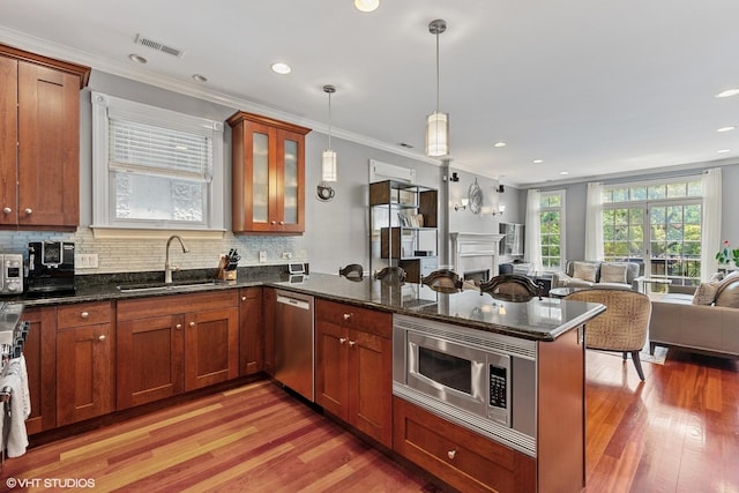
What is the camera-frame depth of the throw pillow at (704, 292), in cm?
358.8
